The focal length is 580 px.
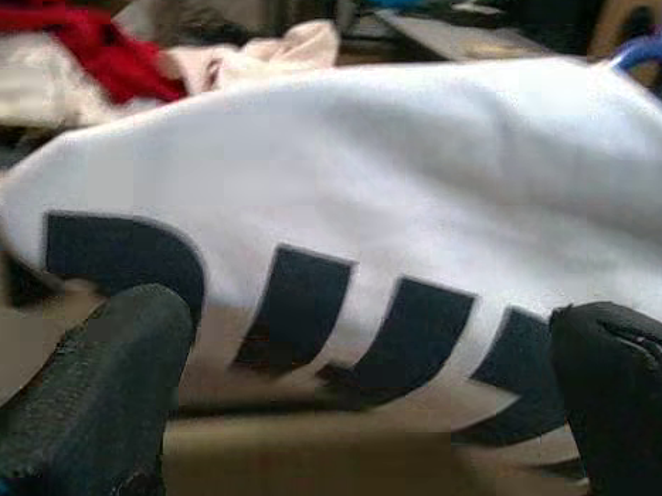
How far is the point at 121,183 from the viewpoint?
16.8 cm

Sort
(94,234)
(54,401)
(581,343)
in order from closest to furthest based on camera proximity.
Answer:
(54,401) → (581,343) → (94,234)

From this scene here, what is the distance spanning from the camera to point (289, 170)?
0.568 feet

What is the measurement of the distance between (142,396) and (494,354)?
0.15 metres

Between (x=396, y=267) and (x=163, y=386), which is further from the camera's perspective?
(x=396, y=267)

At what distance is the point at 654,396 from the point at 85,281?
143mm

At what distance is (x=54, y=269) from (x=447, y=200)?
11.8cm

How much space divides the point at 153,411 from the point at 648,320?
0.07m

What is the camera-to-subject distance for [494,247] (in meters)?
0.18

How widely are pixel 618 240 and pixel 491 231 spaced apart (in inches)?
1.66

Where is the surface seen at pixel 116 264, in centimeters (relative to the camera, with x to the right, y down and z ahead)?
(-6.1, 0.5, 16.3)

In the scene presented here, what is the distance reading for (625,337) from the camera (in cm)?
8.0

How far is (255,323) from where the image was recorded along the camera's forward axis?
0.20 m

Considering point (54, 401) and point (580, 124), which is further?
point (580, 124)

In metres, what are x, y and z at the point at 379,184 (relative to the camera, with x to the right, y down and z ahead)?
(0.014, -0.019, 0.175)

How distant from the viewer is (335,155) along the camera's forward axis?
0.17 m

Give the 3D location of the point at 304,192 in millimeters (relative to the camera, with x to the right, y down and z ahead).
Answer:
(-8, -17, 174)

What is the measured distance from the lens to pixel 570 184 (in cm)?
19.7

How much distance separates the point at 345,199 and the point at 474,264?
47 mm

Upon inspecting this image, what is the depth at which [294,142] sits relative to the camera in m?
0.17

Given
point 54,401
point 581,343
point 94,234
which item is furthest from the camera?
point 94,234

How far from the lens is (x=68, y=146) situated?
0.17 m

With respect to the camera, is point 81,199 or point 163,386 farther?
point 81,199
